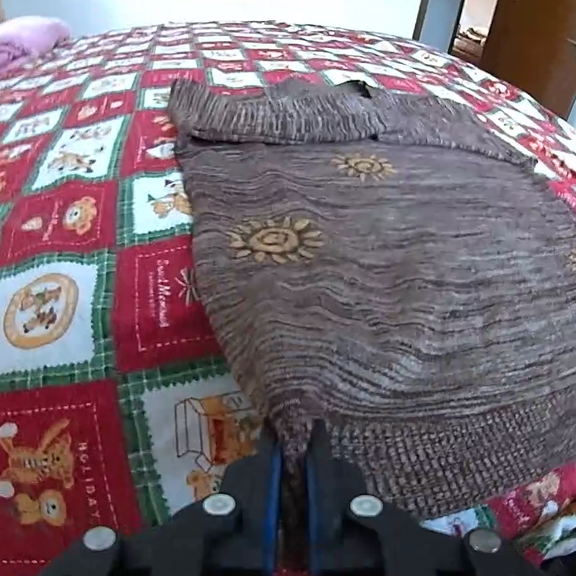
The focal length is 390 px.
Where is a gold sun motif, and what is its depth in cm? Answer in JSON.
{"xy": [290, 239], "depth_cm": 23.5}
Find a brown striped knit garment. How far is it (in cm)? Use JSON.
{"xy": [392, 276], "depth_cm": 22.5}
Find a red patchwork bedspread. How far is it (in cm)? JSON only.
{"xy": [13, 376], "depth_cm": 15.9}
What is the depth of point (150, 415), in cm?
16.4
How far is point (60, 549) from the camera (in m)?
0.12
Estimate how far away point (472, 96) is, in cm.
59.8
